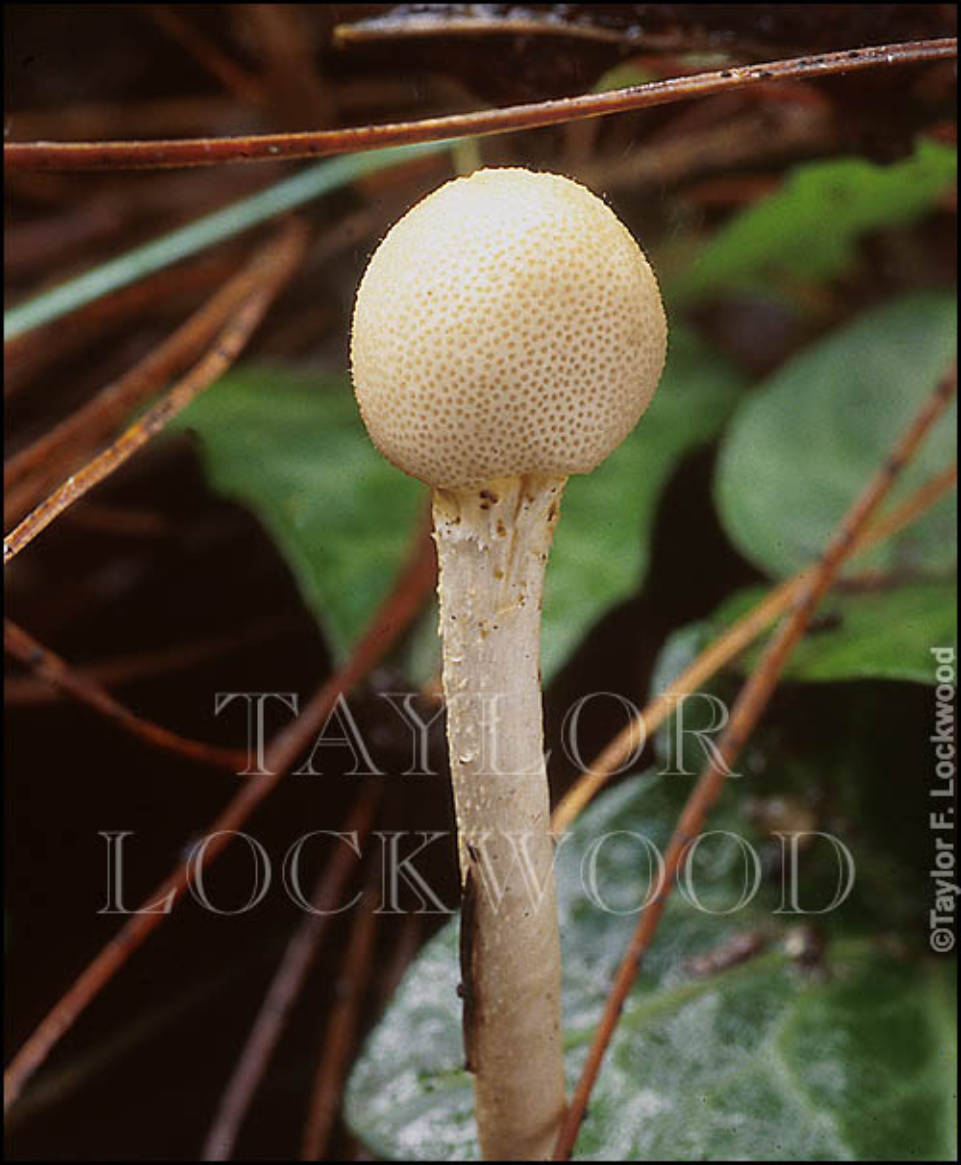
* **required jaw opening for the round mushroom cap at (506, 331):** 1.0 cm
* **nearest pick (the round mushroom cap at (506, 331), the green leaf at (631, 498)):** the round mushroom cap
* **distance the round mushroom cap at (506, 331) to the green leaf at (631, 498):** 3.1 cm
